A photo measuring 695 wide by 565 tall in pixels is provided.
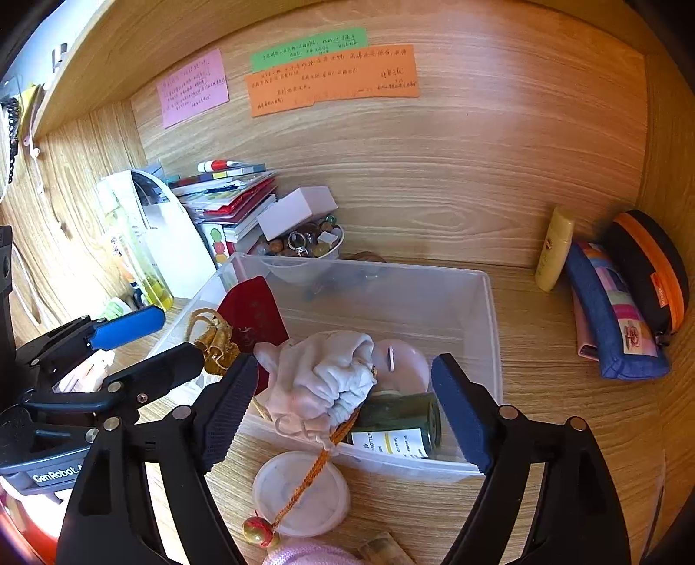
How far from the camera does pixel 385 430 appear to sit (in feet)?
0.440

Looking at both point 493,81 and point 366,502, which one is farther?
point 493,81

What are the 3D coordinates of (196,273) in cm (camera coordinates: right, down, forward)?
(-19.1, -2.1, 31.2)

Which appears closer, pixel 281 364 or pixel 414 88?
pixel 281 364

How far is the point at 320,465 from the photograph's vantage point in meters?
0.120

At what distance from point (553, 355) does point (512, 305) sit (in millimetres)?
80

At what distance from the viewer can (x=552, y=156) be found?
0.684 feet

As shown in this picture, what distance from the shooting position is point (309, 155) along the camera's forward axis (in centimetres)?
30.6

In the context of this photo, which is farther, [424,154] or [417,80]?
[424,154]

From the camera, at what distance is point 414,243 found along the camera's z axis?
0.345 m

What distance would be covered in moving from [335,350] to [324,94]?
0.276 metres

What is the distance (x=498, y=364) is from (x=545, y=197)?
0.240 metres

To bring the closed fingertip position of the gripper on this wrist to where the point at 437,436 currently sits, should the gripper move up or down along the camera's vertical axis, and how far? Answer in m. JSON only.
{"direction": "down", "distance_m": 0.048}

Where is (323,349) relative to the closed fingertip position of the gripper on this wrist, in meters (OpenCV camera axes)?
(-0.012, -0.002, 0.021)

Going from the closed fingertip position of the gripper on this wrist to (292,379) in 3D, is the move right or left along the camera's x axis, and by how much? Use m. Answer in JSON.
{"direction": "left", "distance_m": 0.028}

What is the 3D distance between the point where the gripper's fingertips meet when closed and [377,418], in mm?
45

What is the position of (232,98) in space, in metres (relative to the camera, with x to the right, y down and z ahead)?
(-0.148, -0.254, 0.268)

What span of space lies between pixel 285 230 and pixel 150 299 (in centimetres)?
23.6

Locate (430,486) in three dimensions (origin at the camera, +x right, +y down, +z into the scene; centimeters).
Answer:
(6.3, 14.3, 14.9)

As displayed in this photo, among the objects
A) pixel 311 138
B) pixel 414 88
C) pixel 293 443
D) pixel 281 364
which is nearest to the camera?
pixel 281 364

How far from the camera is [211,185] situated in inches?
11.01

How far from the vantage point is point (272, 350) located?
0.154 metres

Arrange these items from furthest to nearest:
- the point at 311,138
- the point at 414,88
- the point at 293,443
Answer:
the point at 311,138 → the point at 414,88 → the point at 293,443

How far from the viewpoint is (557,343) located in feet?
0.698

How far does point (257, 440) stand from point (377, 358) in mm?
124

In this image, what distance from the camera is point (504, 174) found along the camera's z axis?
0.248 metres

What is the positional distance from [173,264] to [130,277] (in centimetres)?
13.1
